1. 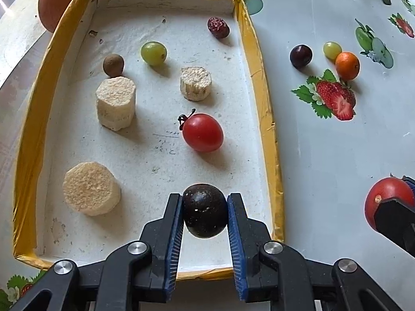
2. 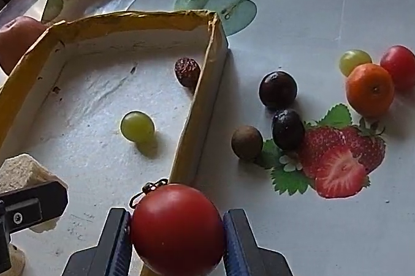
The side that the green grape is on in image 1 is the right.
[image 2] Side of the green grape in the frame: left.
